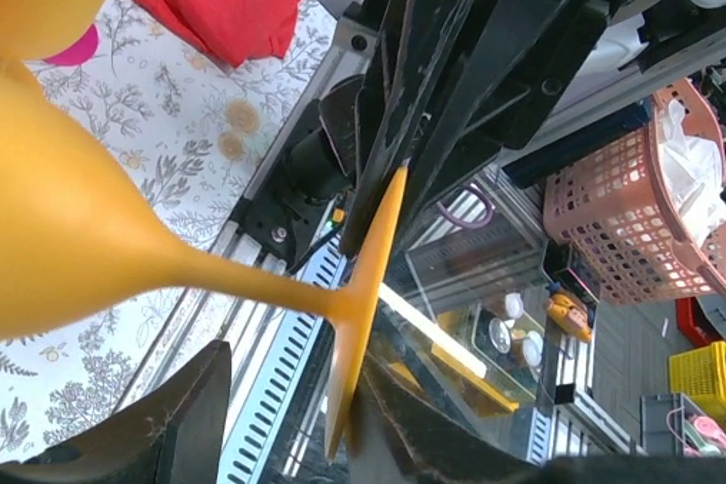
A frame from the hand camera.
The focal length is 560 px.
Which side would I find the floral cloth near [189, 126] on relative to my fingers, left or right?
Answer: left
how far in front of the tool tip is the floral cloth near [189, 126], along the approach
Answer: about 35.7cm
